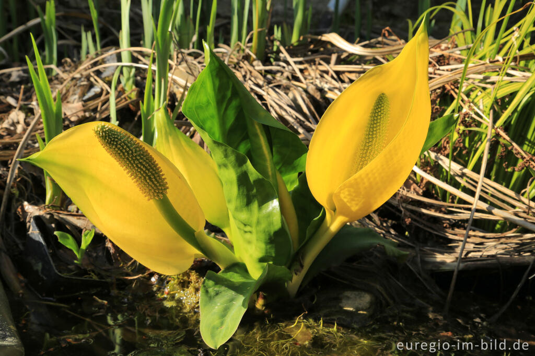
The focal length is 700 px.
<question>Could you tell me how long the rock near (344, 307) is in the real world in cm?</question>
<answer>6.0 cm.</answer>
<question>Which is nearer to us in this shot, the rock near (344, 307) or the green leaf near (246, 162)?</question>
<answer>The green leaf.</answer>
<question>Work out how long the green shoot near (47, 118) is. (in cm)</question>
<answer>18.8 cm.</answer>
